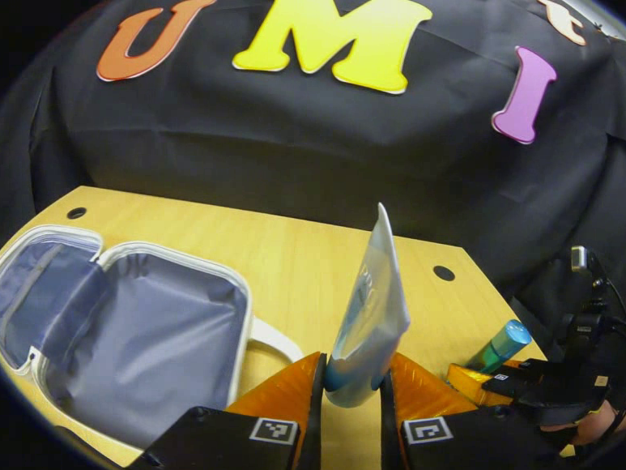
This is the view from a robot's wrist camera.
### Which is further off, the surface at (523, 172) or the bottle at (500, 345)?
the surface at (523, 172)

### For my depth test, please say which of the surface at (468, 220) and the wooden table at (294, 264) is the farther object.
the surface at (468, 220)

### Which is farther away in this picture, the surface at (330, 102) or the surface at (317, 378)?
the surface at (330, 102)

